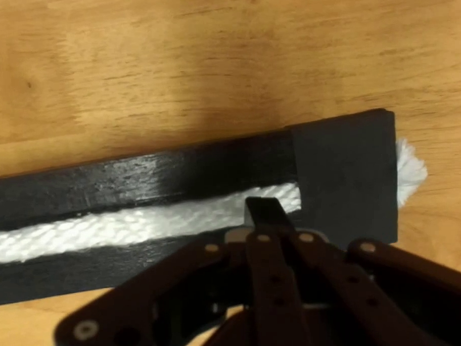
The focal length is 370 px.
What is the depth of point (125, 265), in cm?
20.0
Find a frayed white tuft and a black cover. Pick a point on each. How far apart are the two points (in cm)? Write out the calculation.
Frayed white tuft: pixel (412, 171), depth ≈ 18.8 cm
Black cover: pixel (331, 153), depth ≈ 18.4 cm
Gap across the image ≈ 4.4 cm
Depth gap = 18.8 − 18.4 = 0.4 cm
Distance = √(gap across the image² + depth gap²) = √(4.4² + 0.4²) = 4.4 cm
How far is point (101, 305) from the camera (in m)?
0.093
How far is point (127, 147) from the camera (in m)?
0.235
